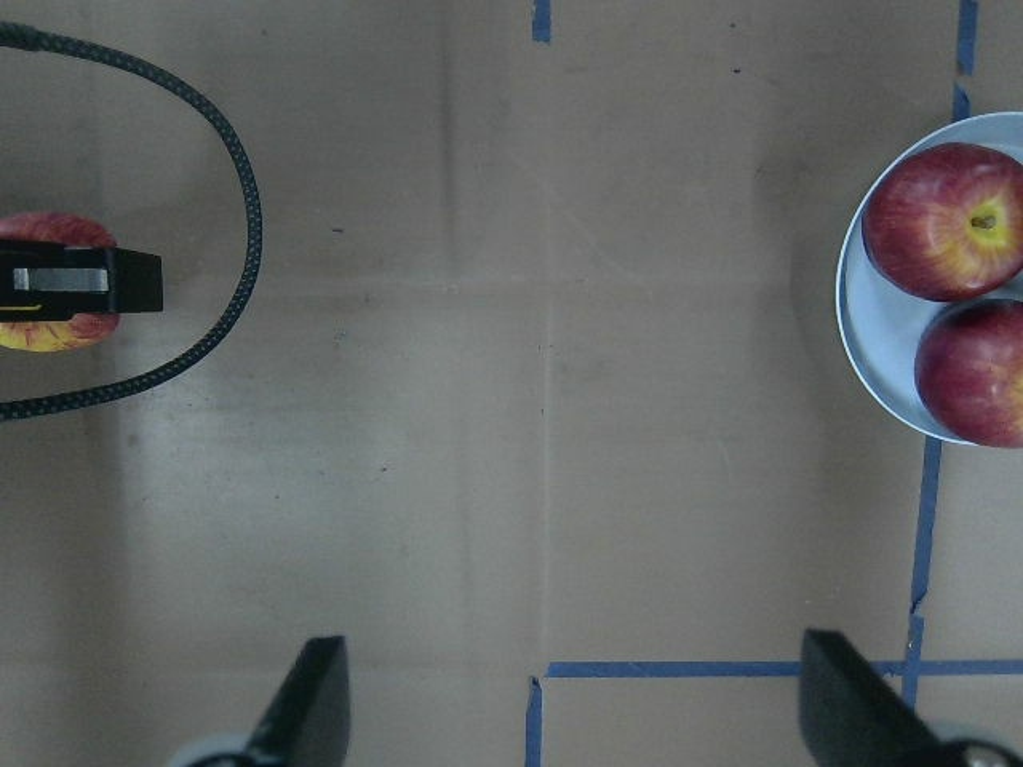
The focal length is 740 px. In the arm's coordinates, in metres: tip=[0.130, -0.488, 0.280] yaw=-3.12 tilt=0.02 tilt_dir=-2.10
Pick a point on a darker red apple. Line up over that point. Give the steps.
Darker red apple: at (971, 347)
Where the gripper would land: (533, 442)
Gap right in the image ≈ 0.226 m
Gap up in the image ≈ 0.054 m
Image right, in the arm's axes = (cos(yaw), sin(yaw)) = (cos(-3.12), sin(-3.12)) = (-1.000, -0.022)
Image up, in the arm's axes = (-sin(yaw), cos(yaw)) = (0.022, -1.000)
Move = gap right · image right + gap up · image up = 0.226 · (-1.000, -0.022) + 0.054 · (0.022, -1.000) = (-0.225, -0.059) m
New position = tip + move = (0.130, -0.488) + (-0.225, -0.059) = (-0.095, -0.547) m
Distance to move = √((-0.225)² + (-0.059)²) = 0.233 m
Lined up to begin with (within 0.02 m)? 0.233 ≥ 0.02, so no
